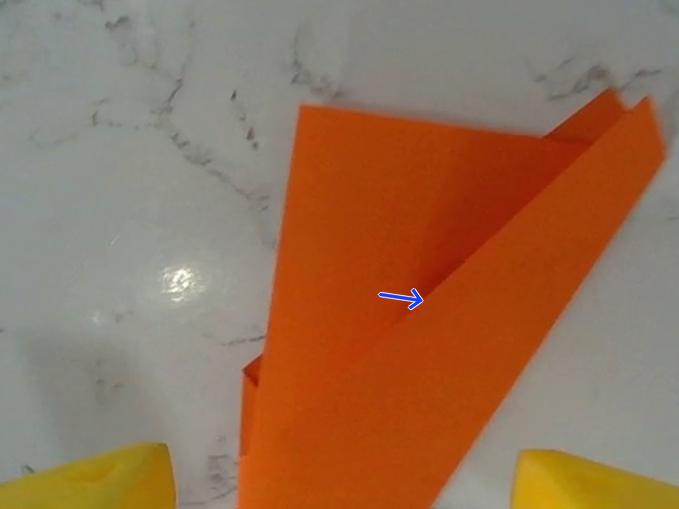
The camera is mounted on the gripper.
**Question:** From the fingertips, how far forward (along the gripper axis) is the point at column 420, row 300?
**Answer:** Roughly 4.8 centimetres.

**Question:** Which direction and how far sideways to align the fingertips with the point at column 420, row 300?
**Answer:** Close to 1.6 centimetres to the right.

